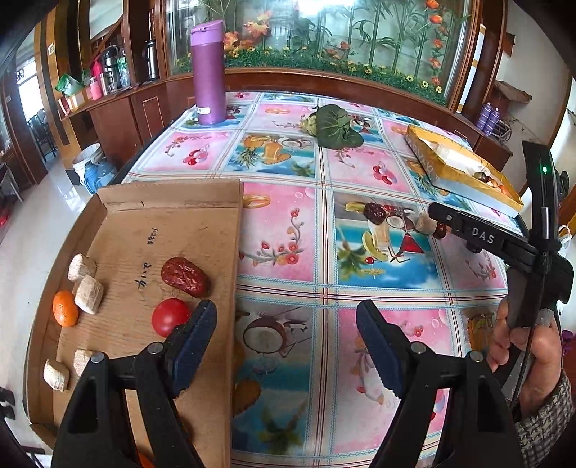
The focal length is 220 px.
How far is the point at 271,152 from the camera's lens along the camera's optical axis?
32.0 centimetres

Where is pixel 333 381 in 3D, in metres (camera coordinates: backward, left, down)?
(-0.143, -0.035, 0.107)

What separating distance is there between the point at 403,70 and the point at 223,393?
1565 mm

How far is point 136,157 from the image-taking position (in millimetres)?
298

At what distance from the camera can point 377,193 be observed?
0.28 meters

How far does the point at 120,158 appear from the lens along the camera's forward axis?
1.19 m

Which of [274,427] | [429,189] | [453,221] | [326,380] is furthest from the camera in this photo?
[429,189]

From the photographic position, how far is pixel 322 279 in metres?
0.20

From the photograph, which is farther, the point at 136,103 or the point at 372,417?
the point at 136,103

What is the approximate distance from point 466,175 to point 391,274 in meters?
0.24

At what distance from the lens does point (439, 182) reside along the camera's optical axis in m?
0.30

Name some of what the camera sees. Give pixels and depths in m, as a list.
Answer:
- tall purple flask (207, 72): 0.300 m
- wrinkled red date (183, 277): 0.159 m
- green leafy vegetable (336, 126): 0.333 m
- red tomato (169, 317): 0.137 m
- flat cardboard tray (172, 223): 0.220 m

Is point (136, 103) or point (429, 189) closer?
point (429, 189)

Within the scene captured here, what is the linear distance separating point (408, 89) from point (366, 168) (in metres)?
1.20

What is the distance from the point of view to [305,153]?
1.075 feet

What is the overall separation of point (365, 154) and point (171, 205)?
12.32 inches

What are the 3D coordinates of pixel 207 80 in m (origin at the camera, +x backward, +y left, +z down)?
(-0.313, 0.149, -0.304)

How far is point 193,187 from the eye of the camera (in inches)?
8.57
